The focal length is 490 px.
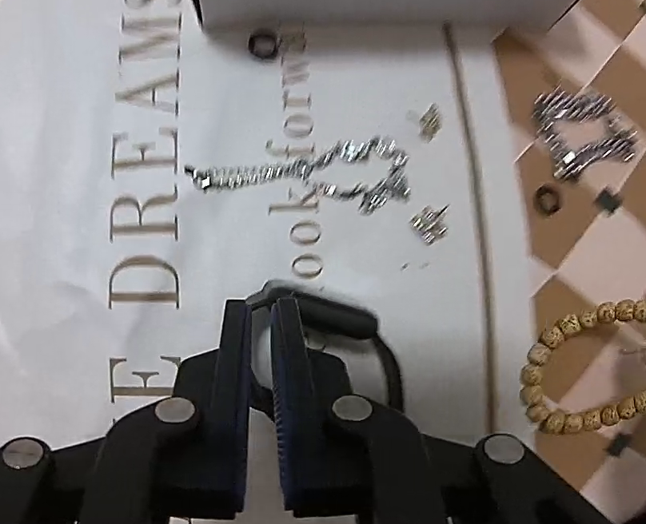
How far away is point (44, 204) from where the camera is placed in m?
0.19

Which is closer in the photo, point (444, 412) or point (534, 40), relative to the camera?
point (444, 412)

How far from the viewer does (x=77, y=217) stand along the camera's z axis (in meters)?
0.19

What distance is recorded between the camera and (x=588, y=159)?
0.23 metres

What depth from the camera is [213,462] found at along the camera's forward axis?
7.2 centimetres

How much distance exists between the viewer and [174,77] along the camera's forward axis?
0.655 feet

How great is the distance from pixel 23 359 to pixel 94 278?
50mm

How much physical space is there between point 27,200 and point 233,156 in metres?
0.09

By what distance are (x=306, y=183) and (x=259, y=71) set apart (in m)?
0.06

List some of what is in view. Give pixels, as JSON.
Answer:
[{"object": "dark ring", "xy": [262, 43]}, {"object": "black band", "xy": [344, 321]}]

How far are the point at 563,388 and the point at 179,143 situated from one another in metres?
0.21

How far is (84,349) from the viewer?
7.23 inches

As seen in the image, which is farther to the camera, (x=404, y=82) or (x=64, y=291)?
(x=404, y=82)

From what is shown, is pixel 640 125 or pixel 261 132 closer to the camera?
pixel 261 132

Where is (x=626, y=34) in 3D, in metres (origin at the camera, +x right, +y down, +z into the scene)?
(0.197, -0.130, 0.240)

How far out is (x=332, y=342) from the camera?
198 mm

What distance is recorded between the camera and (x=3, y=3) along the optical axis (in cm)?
18.9

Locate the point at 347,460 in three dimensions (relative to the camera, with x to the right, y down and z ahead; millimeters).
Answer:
(5, 32, 74)
